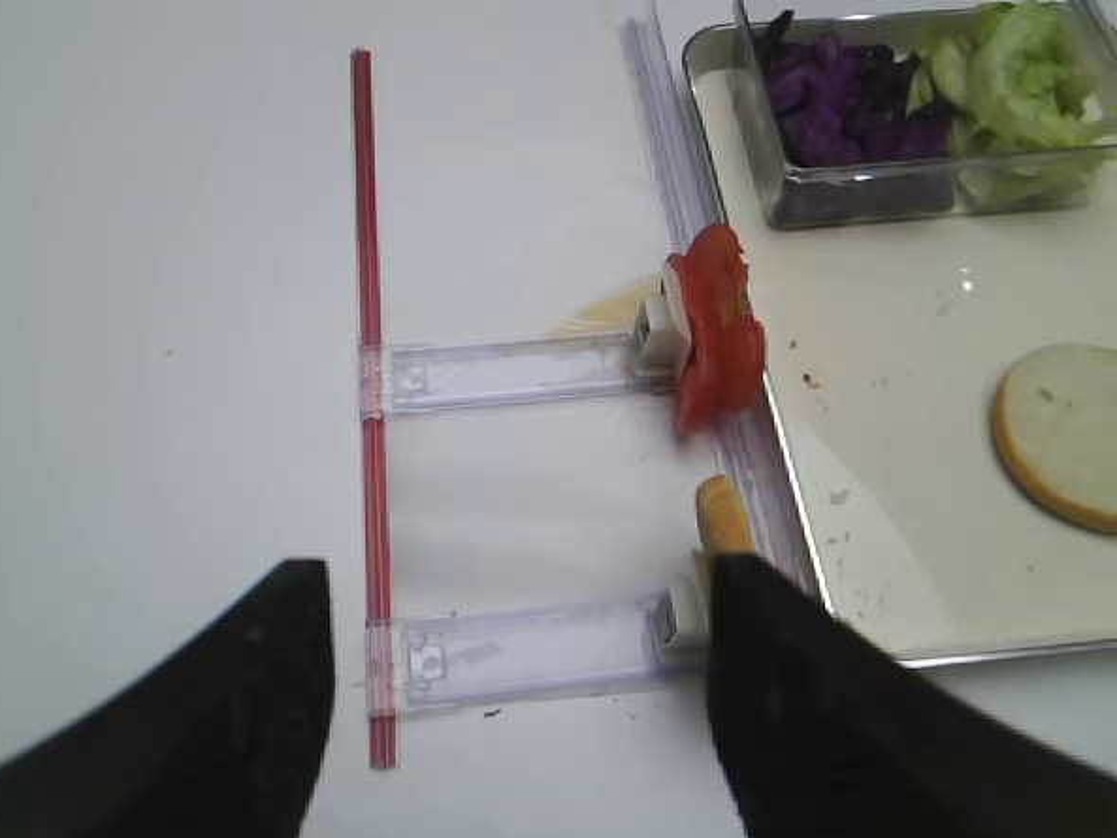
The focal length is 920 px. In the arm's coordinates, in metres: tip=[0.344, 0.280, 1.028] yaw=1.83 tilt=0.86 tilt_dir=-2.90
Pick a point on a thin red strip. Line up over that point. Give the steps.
Thin red strip: at (383, 733)
Going straight down, the gripper lands at: (505, 808)
Error right in the image: about -0.049 m
Error up in the image: about 0.029 m
Image right, in the arm's axes = (cos(yaw), sin(yaw)) = (cos(1.83), sin(1.83)) = (-0.256, 0.967)
Image up, in the arm's axes = (-sin(yaw), cos(yaw)) = (-0.967, -0.256)
Move = error right * image right + error up * image up = -0.049 * (-0.256, 0.967) + 0.029 * (-0.967, -0.256) = (-0.015, -0.055) m
New position = tip + move = (0.344, 0.280) + (-0.015, -0.055) = (0.329, 0.225) m
Length of the move = sqrt((-0.015)^2 + (-0.055)^2) = 0.057 m
Lined up to begin with (within 0.02 m)? 0.057 >= 0.02, so no
